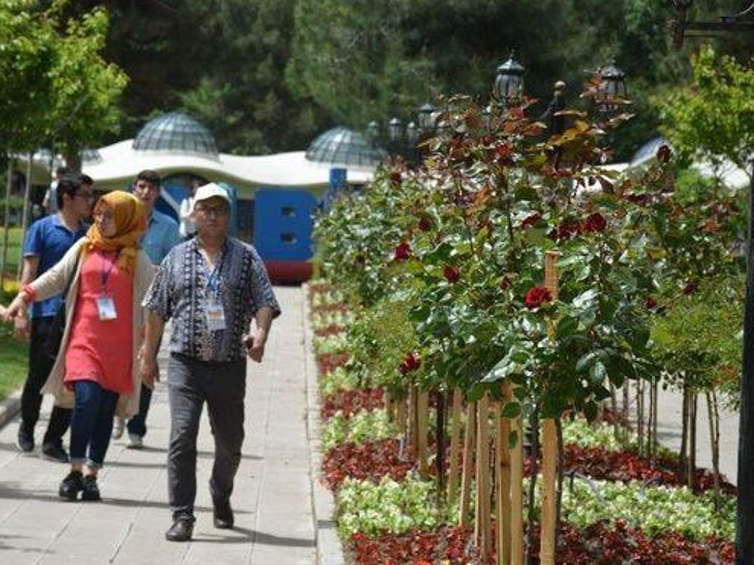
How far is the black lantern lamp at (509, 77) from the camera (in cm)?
1947.5
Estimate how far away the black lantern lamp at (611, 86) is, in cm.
1272.8
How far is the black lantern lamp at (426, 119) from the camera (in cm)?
3461.3
